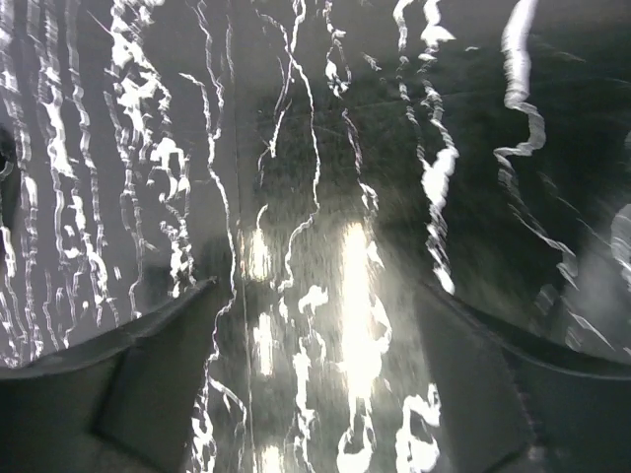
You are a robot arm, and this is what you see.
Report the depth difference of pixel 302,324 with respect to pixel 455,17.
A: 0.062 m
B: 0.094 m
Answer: A
